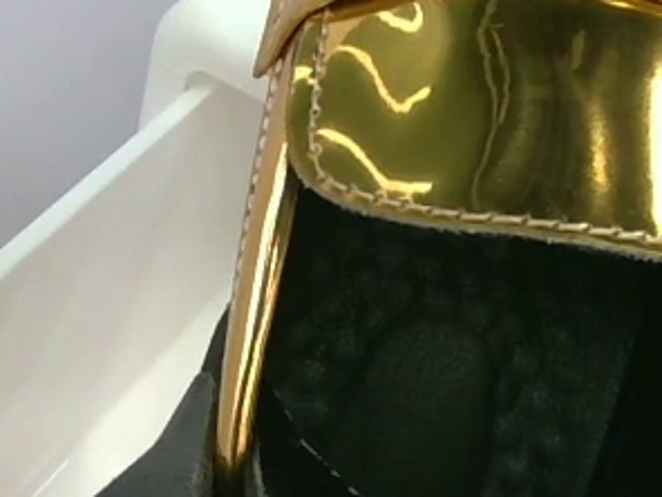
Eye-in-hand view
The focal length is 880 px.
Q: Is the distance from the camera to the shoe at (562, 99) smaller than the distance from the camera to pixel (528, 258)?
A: Yep
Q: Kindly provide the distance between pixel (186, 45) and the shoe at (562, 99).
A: 25.4 cm
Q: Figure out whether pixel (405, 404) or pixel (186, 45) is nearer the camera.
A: Pixel (405, 404)
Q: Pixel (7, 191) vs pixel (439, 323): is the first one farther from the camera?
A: Yep
